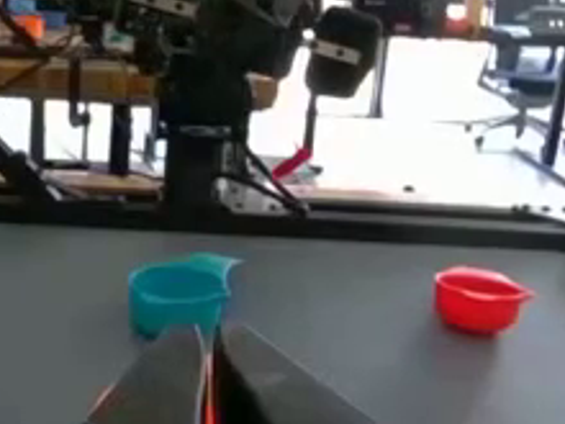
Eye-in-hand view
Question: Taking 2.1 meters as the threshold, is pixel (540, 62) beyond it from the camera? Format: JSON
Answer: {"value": true}

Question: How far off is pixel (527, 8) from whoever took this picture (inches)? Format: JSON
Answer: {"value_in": 185.9}

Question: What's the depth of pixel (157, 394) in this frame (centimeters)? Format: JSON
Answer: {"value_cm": 8.1}

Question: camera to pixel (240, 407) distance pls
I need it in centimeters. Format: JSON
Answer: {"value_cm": 8.6}

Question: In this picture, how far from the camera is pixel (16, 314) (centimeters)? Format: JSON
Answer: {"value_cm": 55.2}

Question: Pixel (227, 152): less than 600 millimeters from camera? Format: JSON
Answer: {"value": false}

